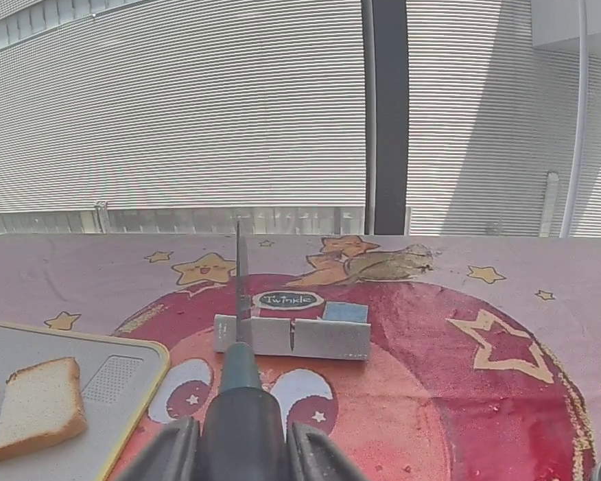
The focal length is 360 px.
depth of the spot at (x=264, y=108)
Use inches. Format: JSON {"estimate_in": 31.9}
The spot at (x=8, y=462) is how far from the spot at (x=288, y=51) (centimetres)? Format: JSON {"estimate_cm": 84.0}
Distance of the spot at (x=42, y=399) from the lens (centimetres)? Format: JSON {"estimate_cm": 18.3}
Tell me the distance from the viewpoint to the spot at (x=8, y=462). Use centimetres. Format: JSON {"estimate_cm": 14.3}
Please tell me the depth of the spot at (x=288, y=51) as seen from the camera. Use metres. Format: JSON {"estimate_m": 0.754}
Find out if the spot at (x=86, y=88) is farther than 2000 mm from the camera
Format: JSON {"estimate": false}
